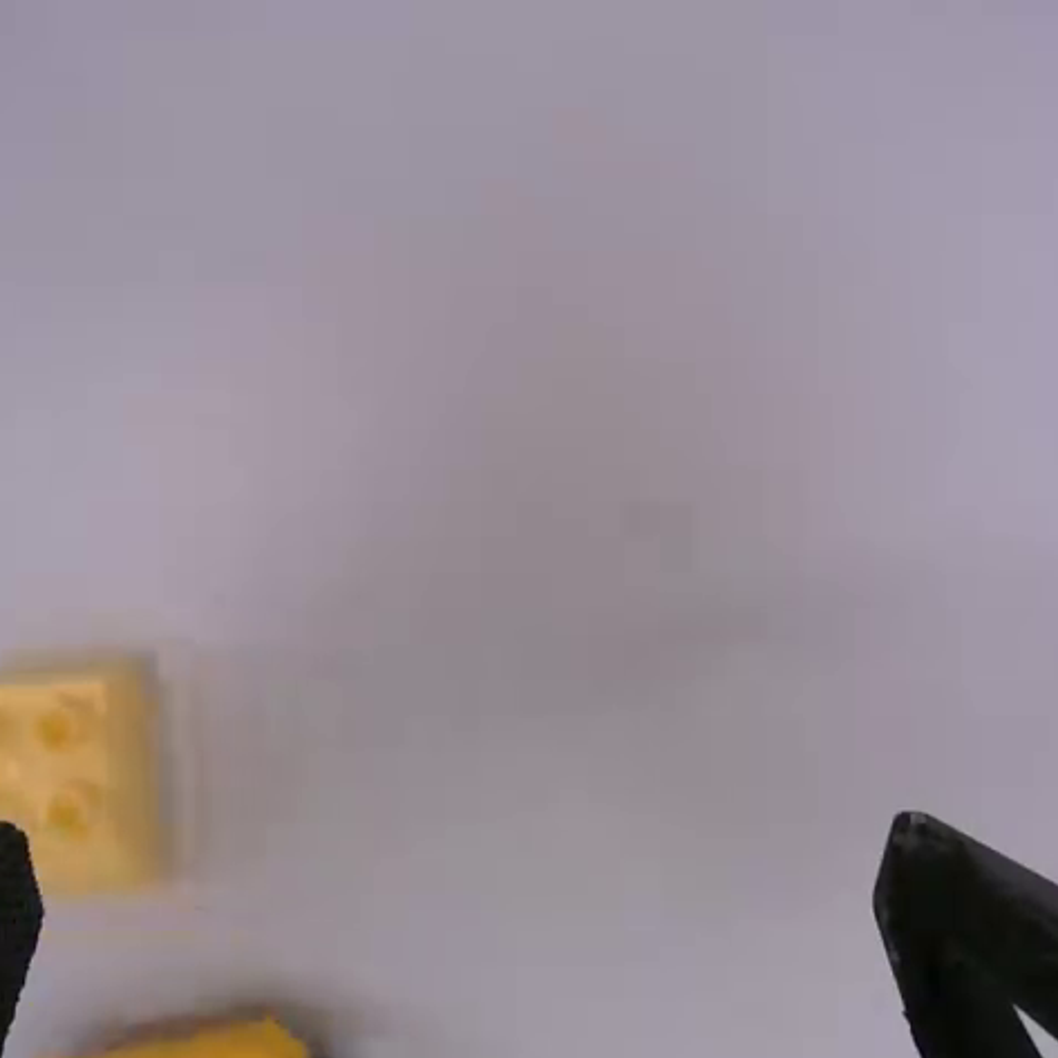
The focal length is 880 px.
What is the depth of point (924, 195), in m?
0.171
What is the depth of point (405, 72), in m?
0.167
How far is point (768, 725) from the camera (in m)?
0.178
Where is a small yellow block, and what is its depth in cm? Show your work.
Pixel: (45, 750)
Opposite edges: (36, 675), (55, 891)
Apparent span = √((55 - 36)² + (891 - 675)²) = 217 px
True span ≈ 4.0 cm
Distance = focal length × true span / apparent span = 880 × 4.0 / 217 = 16.2 cm
